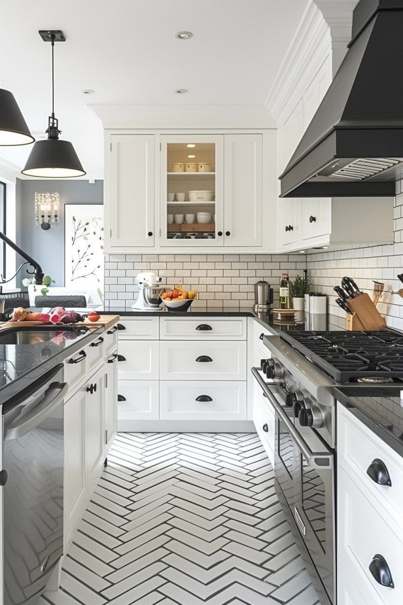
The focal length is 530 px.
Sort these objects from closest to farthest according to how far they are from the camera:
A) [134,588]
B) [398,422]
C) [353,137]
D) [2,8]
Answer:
[398,422] < [353,137] < [134,588] < [2,8]

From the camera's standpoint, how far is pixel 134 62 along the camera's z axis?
338cm

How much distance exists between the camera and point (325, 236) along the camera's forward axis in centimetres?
277

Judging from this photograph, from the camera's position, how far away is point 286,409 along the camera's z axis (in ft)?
7.11

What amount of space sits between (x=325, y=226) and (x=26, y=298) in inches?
230

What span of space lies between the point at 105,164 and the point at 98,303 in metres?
4.38

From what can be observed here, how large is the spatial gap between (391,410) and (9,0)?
102 inches

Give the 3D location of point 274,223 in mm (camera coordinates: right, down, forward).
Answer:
(594, -644, 4336)

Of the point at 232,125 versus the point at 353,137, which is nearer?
the point at 353,137

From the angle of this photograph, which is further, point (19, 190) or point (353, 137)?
point (19, 190)

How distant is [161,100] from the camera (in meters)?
4.10

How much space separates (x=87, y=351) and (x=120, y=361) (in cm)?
159

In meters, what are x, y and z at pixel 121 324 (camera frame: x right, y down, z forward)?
(-0.61, 0.17, 4.03)

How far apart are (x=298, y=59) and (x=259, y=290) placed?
5.93 feet

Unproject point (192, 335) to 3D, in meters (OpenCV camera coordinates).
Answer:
(-0.07, 0.25, 4.03)

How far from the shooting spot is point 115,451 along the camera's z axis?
12.1 feet

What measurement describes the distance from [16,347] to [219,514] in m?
1.41

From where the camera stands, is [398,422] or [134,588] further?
[134,588]

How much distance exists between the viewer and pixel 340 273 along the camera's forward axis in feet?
11.9

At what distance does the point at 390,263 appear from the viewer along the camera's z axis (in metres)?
2.73

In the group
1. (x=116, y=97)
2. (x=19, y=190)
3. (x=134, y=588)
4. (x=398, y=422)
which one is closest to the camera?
(x=398, y=422)

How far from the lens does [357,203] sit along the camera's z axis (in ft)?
8.78

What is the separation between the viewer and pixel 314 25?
2.76 metres
